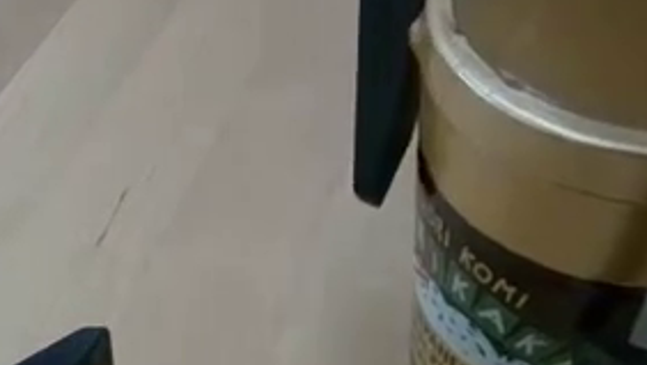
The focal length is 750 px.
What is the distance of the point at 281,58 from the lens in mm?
281

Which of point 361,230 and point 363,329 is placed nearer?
point 363,329

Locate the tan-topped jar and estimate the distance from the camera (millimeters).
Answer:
(634, 230), 96 millimeters

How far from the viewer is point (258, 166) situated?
24.3cm

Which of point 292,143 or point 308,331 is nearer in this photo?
point 308,331

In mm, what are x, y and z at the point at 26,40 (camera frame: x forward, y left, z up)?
(303, 123, 59)

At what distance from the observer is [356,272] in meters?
0.21

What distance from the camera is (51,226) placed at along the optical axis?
0.23 metres

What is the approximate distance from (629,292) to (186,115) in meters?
0.19

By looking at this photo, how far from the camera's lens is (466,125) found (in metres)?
0.10

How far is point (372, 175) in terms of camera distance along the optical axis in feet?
0.43

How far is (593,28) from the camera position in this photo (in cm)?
10.6

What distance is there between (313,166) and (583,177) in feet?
0.50

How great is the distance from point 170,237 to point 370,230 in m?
0.06

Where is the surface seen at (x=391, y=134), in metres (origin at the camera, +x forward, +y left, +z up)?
(0.131, -0.011, 0.008)

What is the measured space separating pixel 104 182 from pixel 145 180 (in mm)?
14

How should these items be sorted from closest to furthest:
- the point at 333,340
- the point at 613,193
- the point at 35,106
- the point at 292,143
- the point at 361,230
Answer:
the point at 613,193
the point at 333,340
the point at 361,230
the point at 292,143
the point at 35,106

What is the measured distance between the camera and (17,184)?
245 mm
